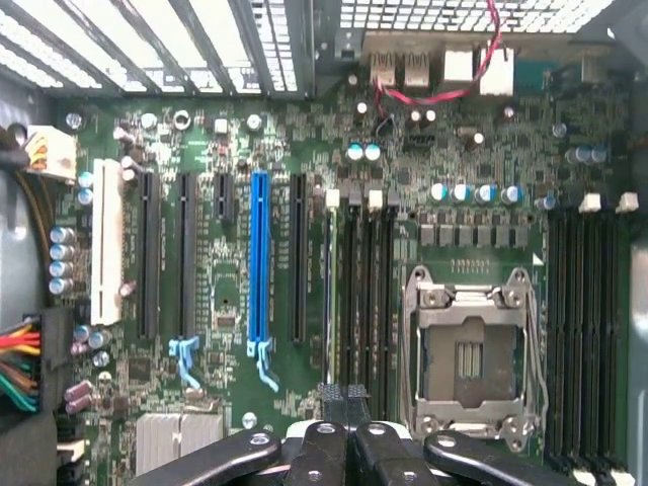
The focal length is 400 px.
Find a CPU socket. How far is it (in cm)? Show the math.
Pixel: (471, 353)
Opposite edges: (401, 358), (538, 360)
Span in the image = √((538 − 401)² + (360 − 358)²) = 137 px
Real span ≈ 7.7 cm
Distance from the camera = focal length × real span / span in the image = 400 × 7.7 / 137 = 22.5 cm
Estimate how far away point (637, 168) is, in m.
0.22
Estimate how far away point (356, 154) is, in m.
0.21
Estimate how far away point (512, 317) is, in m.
0.21
